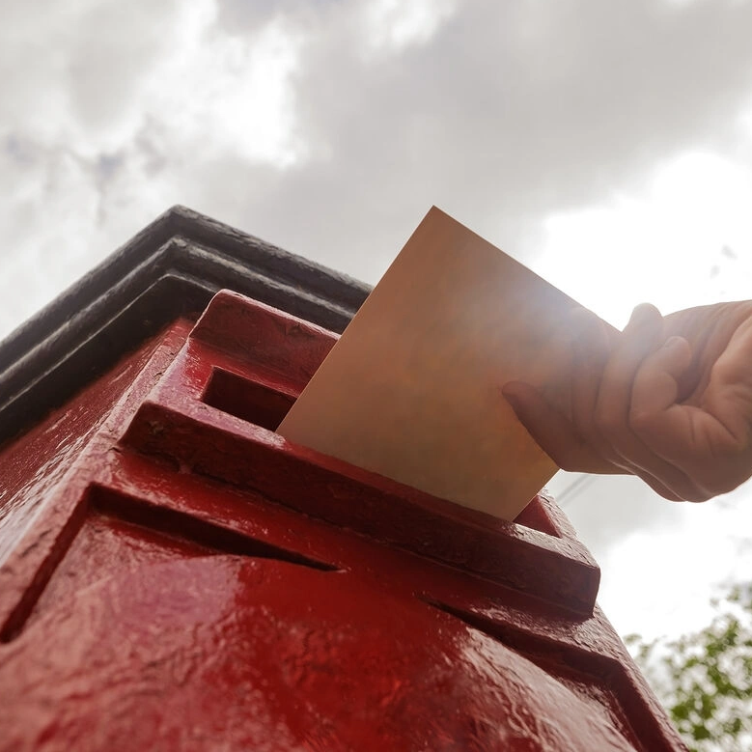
Determine whether the beige envelope seen at <443, 373> is wider than 20 centimeters.
A) Yes B) No
=> B
Estimate the distance from the camera to the beige envelope seen at <443, 373>.
A) 33.8 centimeters B) 58.8 centimeters
=> A
